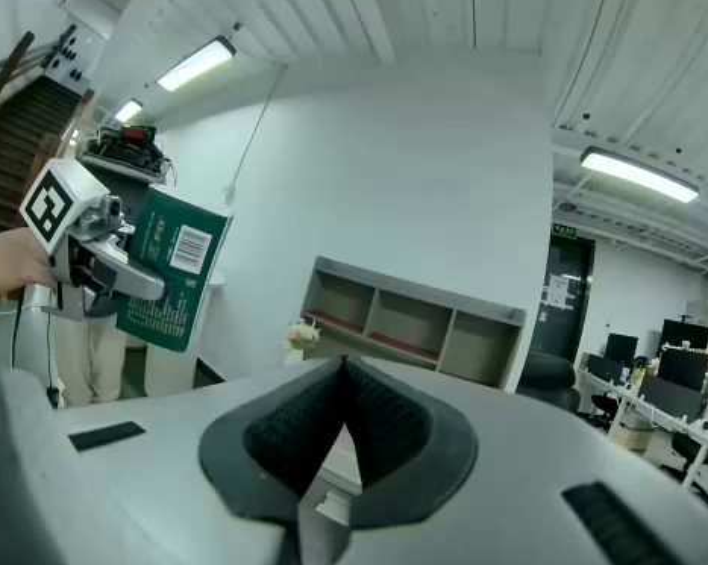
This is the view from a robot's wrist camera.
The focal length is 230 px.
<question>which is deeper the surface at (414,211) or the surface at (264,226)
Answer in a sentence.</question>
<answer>Of the surface at (414,211) and the surface at (264,226), the camera is farther from the surface at (264,226).</answer>
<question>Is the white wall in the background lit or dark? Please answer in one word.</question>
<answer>Lit</answer>
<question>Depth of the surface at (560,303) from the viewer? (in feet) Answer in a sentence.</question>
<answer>The surface at (560,303) has a depth from the camera of 8.8 feet.</answer>
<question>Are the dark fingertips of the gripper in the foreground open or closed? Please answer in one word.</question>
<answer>Closed</answer>
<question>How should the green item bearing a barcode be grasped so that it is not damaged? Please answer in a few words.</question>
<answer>Gently, without crushing it</answer>
